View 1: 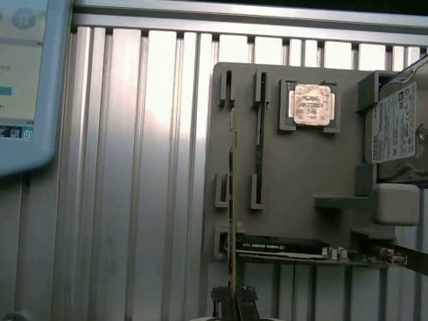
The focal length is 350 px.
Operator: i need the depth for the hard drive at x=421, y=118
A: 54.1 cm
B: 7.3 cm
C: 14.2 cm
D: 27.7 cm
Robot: D: 27.7 cm
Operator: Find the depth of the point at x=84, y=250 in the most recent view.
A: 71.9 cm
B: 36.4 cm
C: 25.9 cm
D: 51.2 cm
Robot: B: 36.4 cm
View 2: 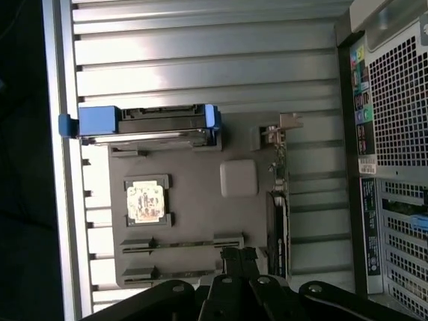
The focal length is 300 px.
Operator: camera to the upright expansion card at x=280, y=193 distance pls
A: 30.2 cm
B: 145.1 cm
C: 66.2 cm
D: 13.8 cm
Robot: A: 30.2 cm
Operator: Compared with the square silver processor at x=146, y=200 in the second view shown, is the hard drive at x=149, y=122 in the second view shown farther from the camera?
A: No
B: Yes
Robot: A: No
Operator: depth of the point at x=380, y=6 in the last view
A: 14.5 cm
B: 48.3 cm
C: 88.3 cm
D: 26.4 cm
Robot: D: 26.4 cm
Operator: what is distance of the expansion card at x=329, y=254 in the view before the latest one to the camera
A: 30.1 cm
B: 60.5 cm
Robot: A: 30.1 cm
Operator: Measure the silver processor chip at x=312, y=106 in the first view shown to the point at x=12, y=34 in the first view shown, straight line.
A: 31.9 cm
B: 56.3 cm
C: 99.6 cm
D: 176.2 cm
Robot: A: 31.9 cm
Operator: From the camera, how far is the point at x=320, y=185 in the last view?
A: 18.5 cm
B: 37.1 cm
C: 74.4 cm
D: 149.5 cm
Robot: B: 37.1 cm
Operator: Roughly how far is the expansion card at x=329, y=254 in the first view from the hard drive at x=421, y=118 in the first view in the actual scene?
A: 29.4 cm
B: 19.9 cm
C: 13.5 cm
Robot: C: 13.5 cm
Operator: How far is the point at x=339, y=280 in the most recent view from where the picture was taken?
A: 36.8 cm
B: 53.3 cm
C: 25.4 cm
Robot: A: 36.8 cm
